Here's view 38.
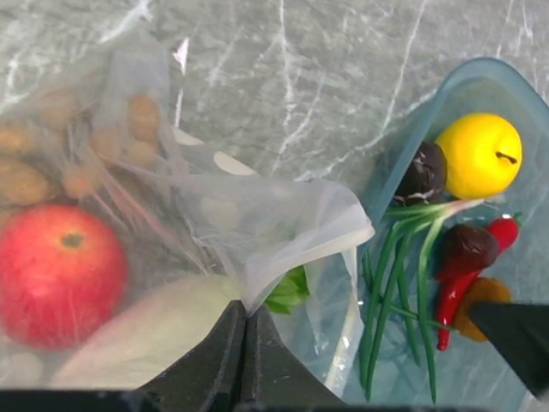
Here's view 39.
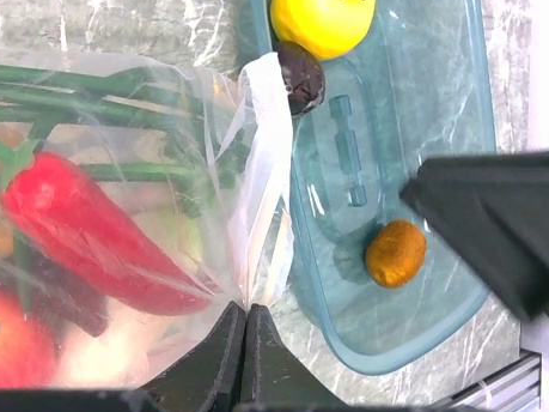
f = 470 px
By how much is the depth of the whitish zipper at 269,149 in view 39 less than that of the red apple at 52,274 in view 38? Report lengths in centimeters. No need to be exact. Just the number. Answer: 8
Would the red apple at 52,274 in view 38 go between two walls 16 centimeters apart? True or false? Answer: True.
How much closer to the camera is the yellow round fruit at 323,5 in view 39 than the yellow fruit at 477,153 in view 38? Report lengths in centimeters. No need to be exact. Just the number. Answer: 8
